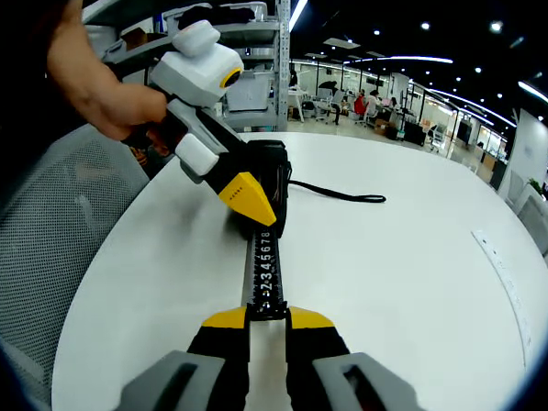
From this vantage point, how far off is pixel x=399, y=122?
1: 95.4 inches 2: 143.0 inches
2
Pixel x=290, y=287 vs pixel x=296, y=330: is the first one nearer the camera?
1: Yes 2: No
2
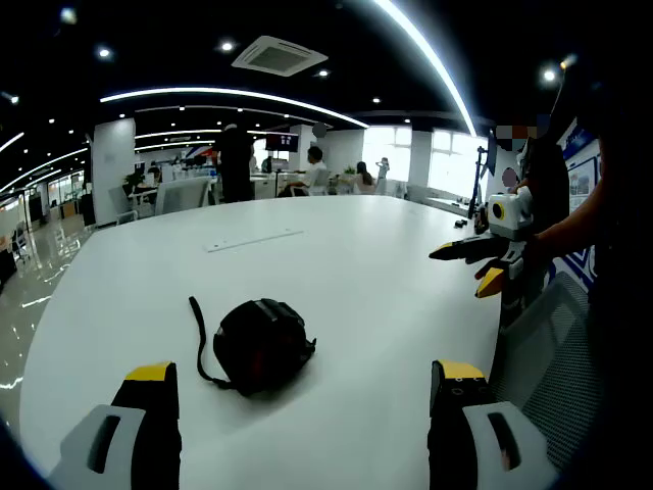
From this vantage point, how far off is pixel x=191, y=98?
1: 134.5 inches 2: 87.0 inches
1
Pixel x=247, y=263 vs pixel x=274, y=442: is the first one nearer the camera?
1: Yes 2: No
2
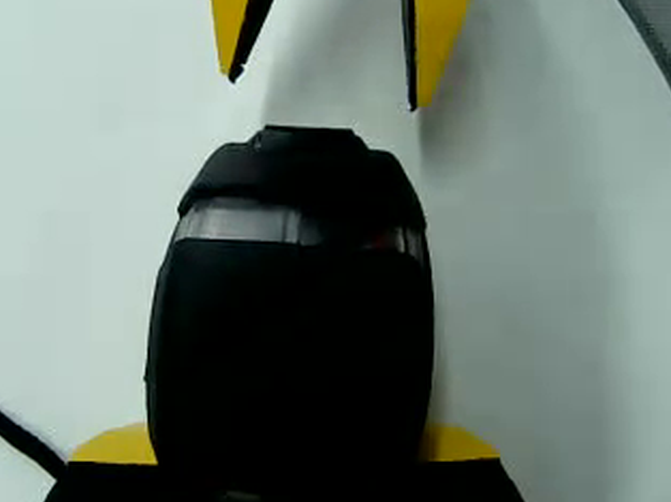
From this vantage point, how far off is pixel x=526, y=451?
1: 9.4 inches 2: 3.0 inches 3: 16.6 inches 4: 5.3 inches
4
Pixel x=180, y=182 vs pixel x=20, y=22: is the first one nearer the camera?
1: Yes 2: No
1
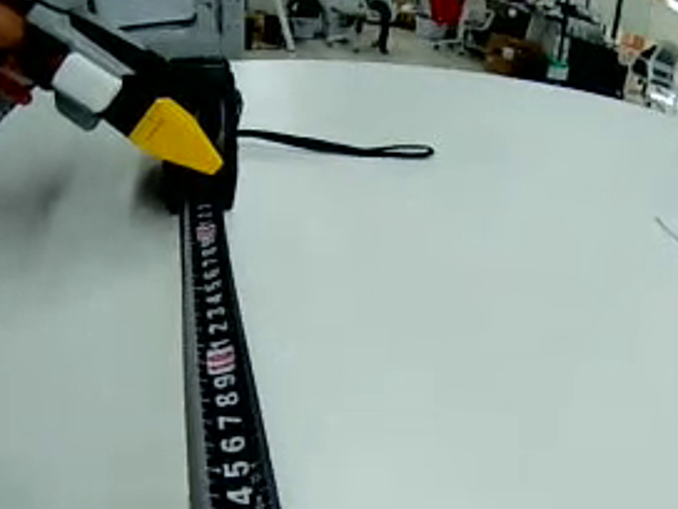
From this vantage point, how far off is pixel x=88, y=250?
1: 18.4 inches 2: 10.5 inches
2
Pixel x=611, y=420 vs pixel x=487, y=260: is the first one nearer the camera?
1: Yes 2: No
1
